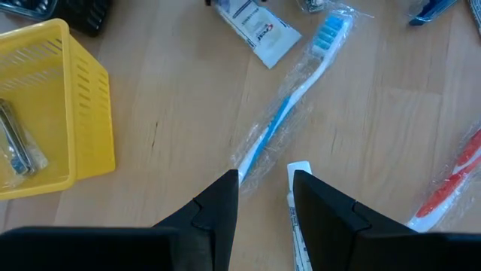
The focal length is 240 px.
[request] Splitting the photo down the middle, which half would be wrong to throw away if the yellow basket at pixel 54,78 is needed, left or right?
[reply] left
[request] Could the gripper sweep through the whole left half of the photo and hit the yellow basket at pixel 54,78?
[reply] yes
